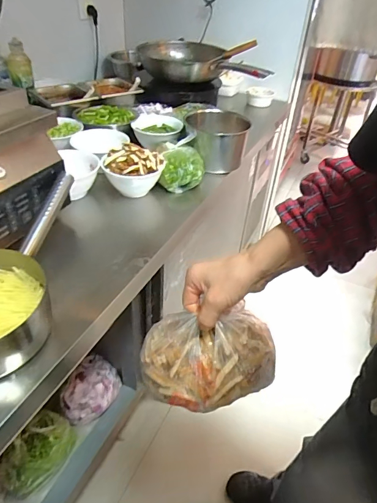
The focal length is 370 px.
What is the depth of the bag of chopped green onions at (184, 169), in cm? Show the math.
Endpoints: (181, 146), (181, 193)
Real span ≈ 11.5 cm
Span in pixels = 193 − 146 = 47 px
Distance = focal length × real span ÷ span in pixels = 370 × 11.5 ÷ 47 = 90.5 cm
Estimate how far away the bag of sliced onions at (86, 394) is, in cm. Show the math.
Endpoints: (111, 364), (66, 418)
Real span ≈ 19.8 cm
Span in pixels = √((111 − 66)² + (418 − 364)²) = 70 px
Distance = focal length × real span ÷ span in pixels = 370 × 19.8 ÷ 70 = 104.7 cm
